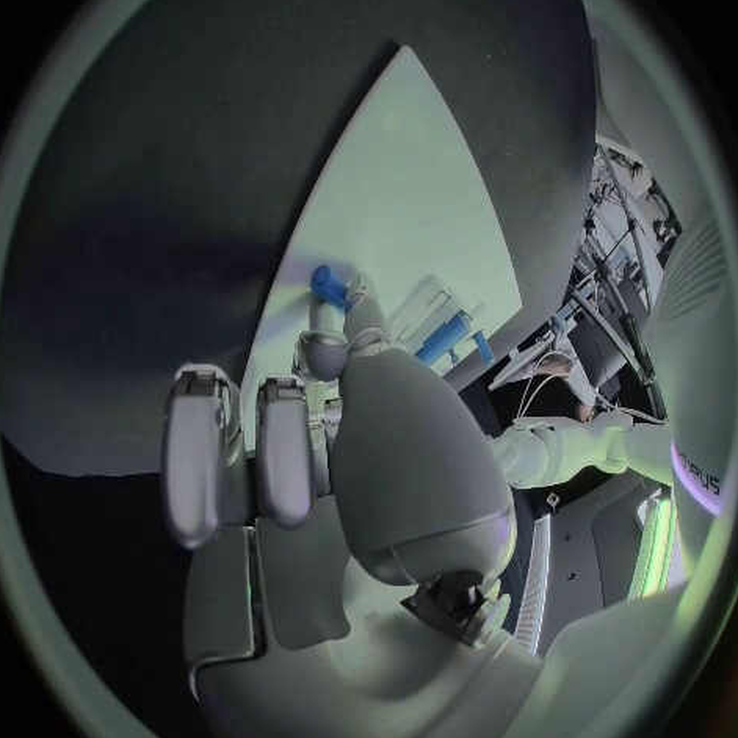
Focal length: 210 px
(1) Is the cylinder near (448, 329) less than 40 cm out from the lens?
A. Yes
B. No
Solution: A
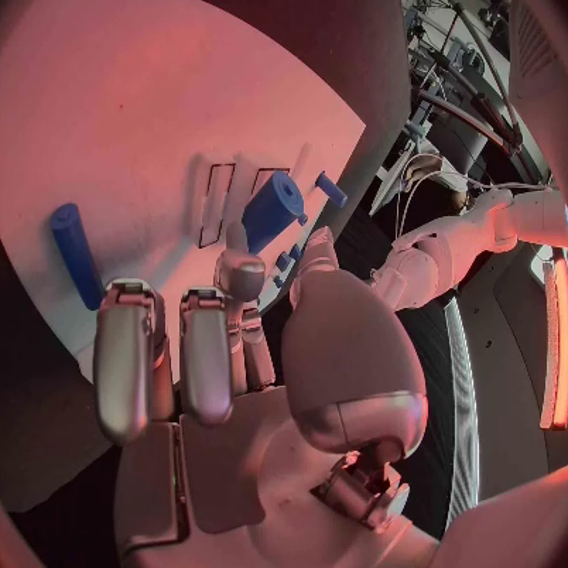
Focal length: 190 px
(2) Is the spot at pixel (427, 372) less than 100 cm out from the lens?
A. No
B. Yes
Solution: A
